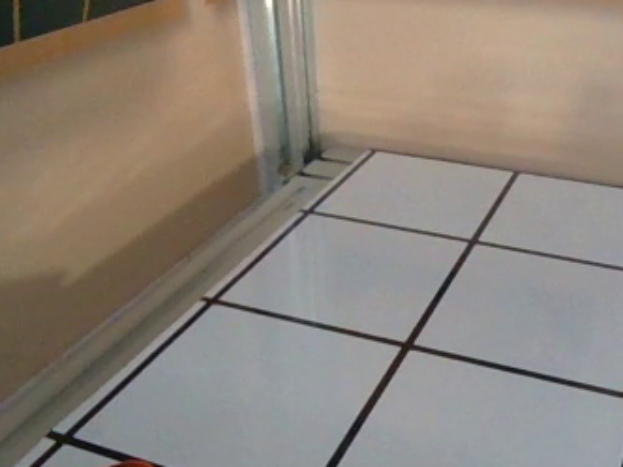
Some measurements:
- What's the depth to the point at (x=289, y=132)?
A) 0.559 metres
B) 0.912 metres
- A
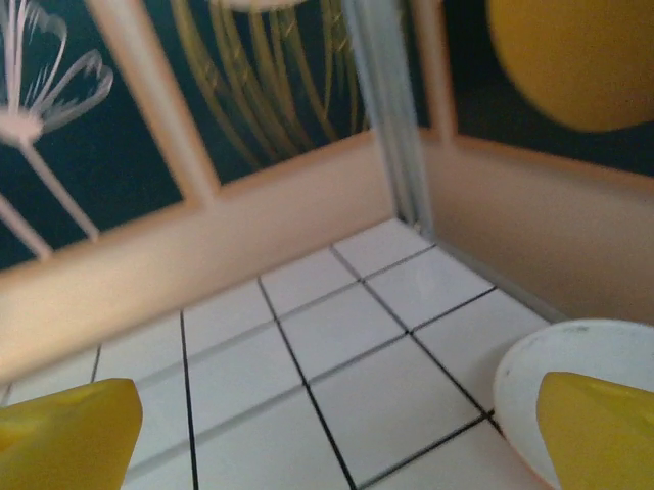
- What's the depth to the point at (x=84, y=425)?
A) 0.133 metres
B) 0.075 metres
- B
